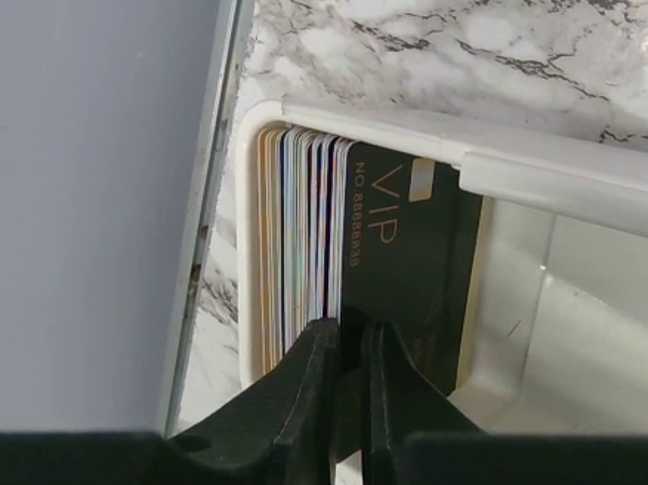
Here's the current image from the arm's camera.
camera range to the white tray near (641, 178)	10 centimeters
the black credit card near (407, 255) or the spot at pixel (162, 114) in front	the black credit card near (407, 255)
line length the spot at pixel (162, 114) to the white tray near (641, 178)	24 centimeters
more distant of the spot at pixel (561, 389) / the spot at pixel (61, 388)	the spot at pixel (61, 388)
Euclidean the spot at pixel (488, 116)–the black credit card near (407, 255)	5 centimeters
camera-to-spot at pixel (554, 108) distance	16 centimeters
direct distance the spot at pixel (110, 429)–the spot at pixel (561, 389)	33 centimeters
